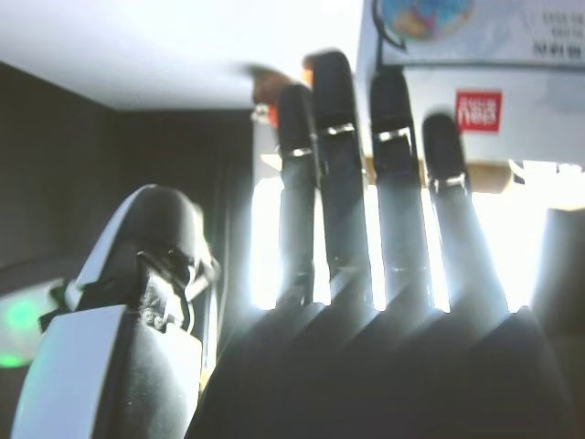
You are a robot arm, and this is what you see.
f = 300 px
Q: Which is further into the scene, the surface at (152, 74) or the surface at (122, 45)?
A: The surface at (152, 74) is farther.
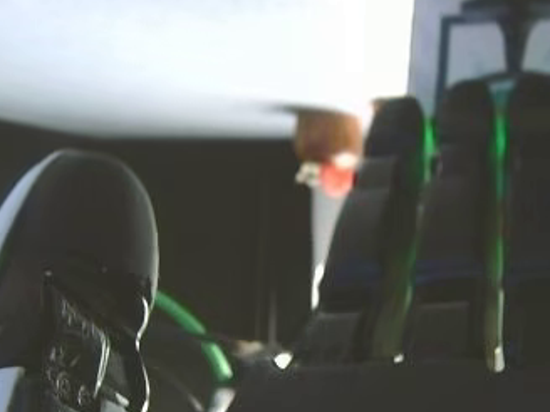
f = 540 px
Q: Which is further into the scene, the surface at (290, 108) or the surface at (161, 39)?
A: The surface at (290, 108) is farther.
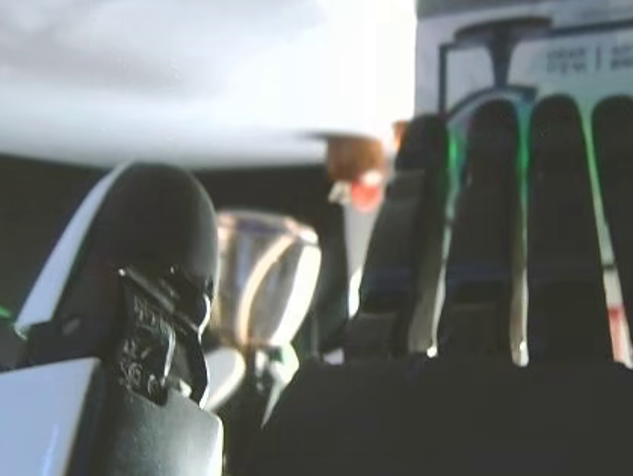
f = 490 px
Q: Which is further into the scene, the surface at (346, 100) or the surface at (219, 129)?
A: The surface at (219, 129) is farther.
